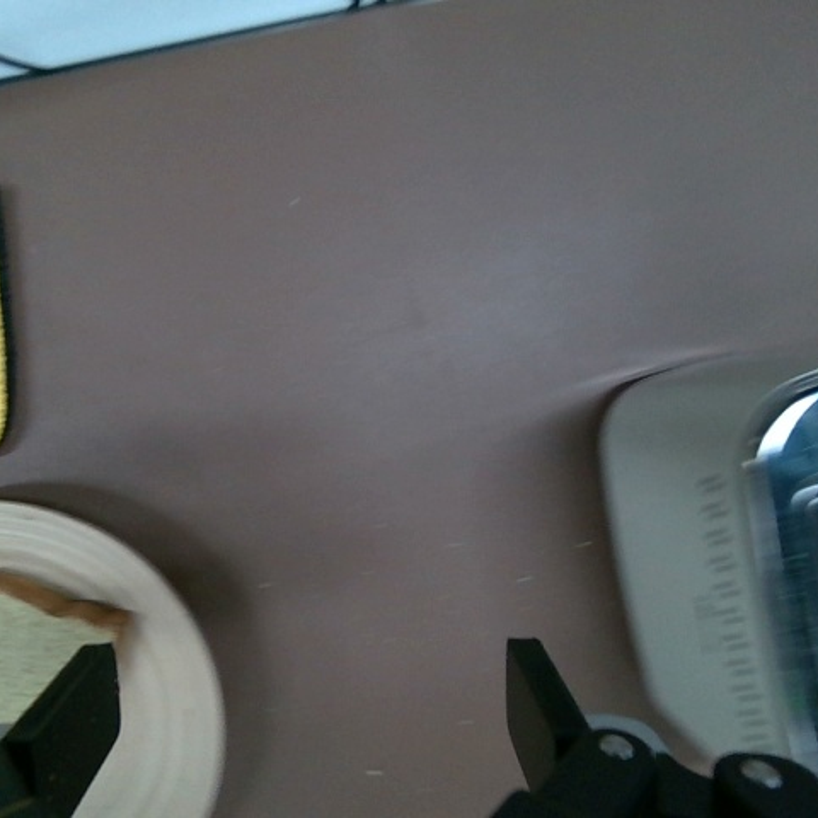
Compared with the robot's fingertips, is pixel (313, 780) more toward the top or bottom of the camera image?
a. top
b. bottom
b
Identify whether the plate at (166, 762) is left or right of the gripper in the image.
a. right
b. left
b
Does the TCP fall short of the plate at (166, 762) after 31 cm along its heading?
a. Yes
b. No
b
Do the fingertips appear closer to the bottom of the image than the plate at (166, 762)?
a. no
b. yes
a
